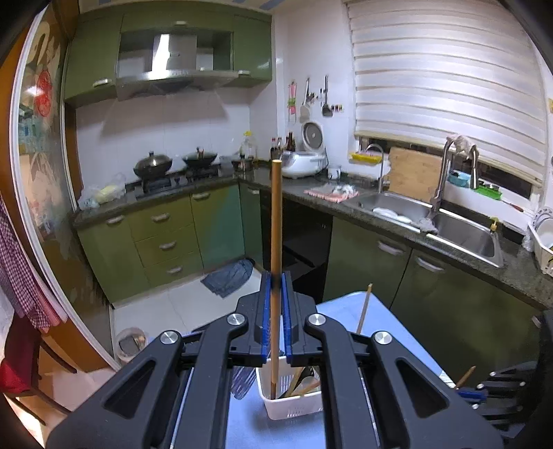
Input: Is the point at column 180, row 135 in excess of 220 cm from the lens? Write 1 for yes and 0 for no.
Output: 0
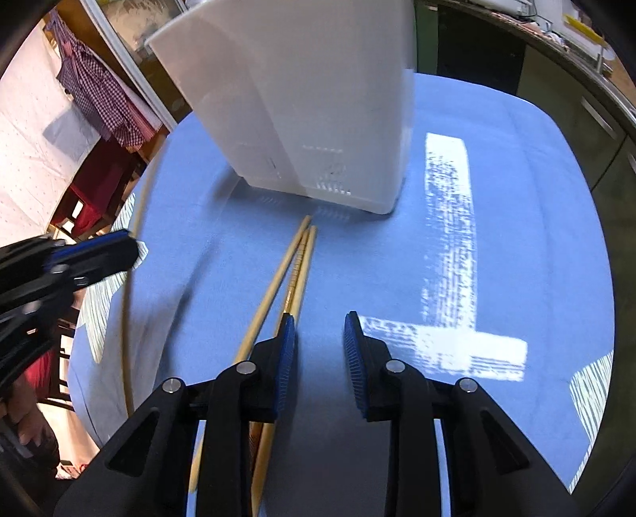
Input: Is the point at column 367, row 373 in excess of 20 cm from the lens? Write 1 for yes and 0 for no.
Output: 0
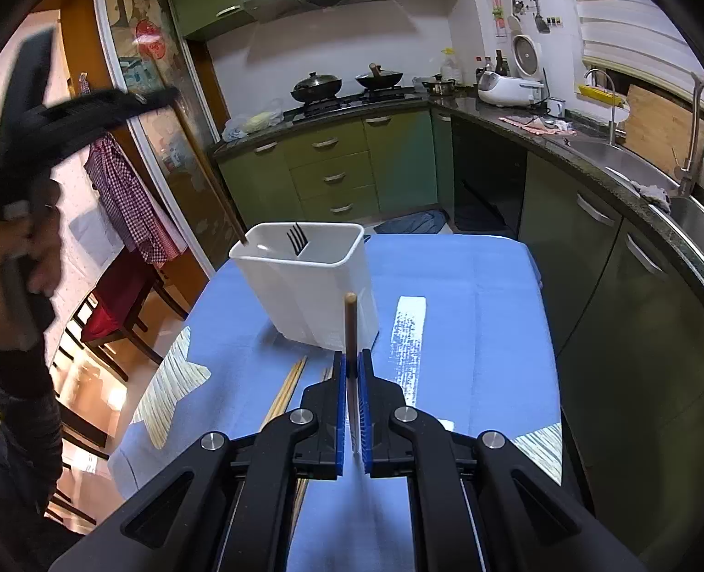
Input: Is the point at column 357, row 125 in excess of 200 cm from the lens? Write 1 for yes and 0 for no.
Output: 0
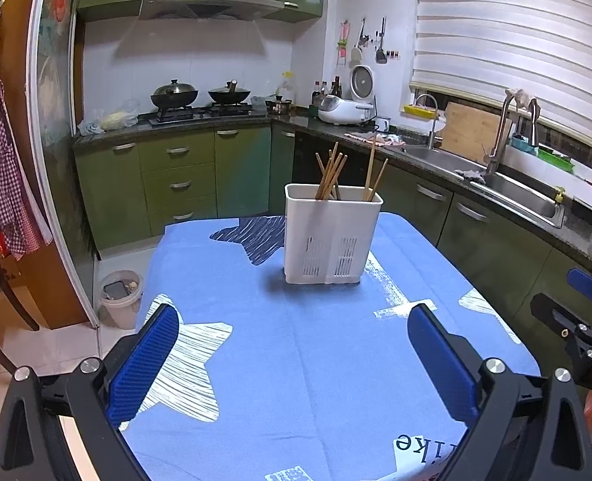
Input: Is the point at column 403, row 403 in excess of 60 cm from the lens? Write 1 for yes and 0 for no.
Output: 0
